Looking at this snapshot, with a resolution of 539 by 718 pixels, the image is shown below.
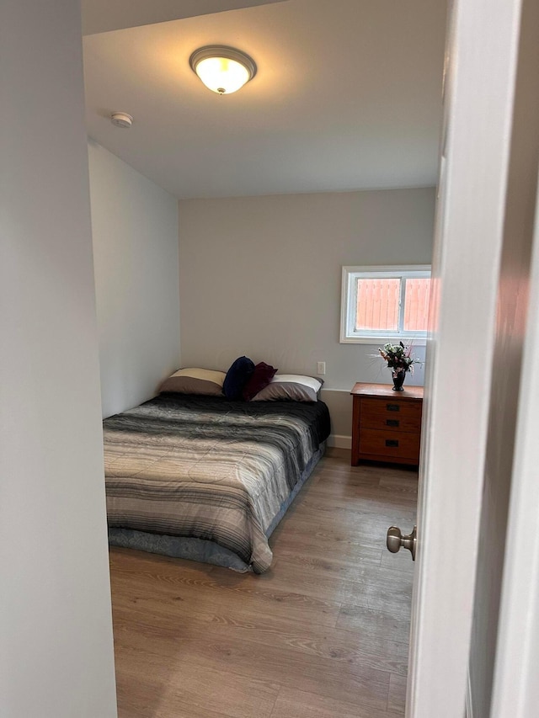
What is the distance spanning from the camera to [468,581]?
0.33 meters

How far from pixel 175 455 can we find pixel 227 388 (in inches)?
57.4

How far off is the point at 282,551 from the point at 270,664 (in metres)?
0.73

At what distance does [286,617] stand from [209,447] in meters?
1.12

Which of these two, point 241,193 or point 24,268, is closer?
point 24,268

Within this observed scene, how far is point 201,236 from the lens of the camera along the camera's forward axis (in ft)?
14.2

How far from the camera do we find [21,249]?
86cm

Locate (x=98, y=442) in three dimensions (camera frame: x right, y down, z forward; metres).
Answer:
(-0.45, 0.22, 1.12)

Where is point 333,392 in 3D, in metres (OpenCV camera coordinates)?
(0.61, 0.32, 4.04)

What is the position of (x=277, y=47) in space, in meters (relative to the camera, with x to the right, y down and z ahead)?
(0.04, -1.41, 1.90)

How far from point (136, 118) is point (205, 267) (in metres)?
1.84

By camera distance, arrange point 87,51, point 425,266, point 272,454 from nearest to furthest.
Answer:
point 87,51, point 272,454, point 425,266

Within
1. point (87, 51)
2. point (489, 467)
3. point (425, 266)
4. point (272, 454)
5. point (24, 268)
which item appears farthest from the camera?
point (425, 266)

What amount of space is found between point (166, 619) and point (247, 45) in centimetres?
258

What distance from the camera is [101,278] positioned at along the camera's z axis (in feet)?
10.5

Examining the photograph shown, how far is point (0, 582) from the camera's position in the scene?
84 cm

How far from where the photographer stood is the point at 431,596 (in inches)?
13.5

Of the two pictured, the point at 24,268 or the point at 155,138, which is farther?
the point at 155,138

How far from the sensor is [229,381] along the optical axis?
396cm

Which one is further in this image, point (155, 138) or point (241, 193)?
point (241, 193)

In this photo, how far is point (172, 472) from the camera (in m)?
2.30

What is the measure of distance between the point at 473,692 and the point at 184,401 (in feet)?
11.1

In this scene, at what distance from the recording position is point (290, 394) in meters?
3.81
